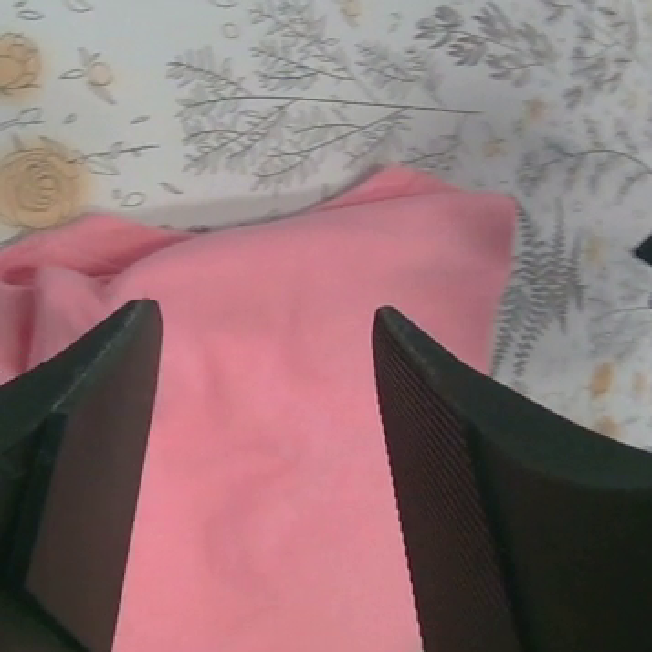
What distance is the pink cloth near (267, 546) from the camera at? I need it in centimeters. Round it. Roughly 27 centimetres from the viewpoint.
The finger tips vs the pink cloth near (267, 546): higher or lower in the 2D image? In the 2D image, the finger tips appear higher than the pink cloth near (267, 546).
